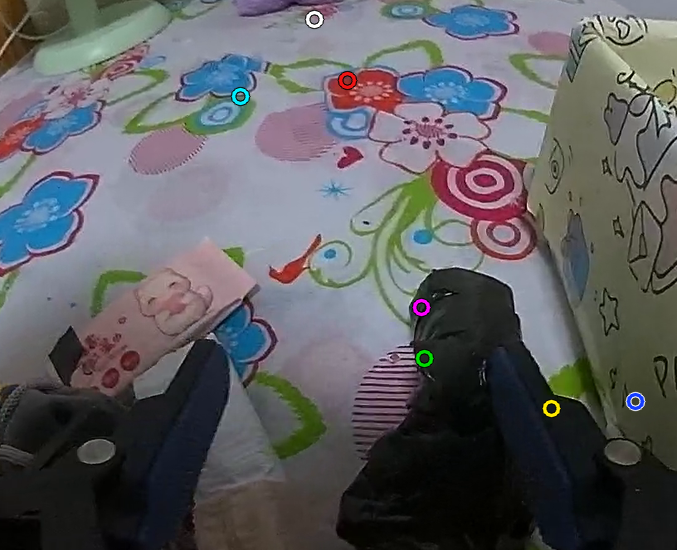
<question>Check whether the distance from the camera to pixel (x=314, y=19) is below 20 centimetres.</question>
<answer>no</answer>
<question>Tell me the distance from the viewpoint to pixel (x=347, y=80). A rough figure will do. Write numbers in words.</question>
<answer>thirty-three centimetres</answer>
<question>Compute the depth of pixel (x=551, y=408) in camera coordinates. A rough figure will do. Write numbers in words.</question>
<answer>nine centimetres</answer>
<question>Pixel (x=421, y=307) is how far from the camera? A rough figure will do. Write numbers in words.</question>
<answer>sixteen centimetres</answer>
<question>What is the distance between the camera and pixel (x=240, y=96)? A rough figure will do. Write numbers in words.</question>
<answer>thirty-four centimetres</answer>
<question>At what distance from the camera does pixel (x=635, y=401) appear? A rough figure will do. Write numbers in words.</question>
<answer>twelve centimetres</answer>
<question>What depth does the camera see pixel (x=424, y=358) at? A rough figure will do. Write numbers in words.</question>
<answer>fourteen centimetres</answer>
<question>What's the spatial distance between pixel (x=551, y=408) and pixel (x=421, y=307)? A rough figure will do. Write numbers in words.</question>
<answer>eight centimetres</answer>
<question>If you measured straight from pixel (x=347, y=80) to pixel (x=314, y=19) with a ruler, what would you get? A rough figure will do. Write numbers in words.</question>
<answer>fifteen centimetres</answer>
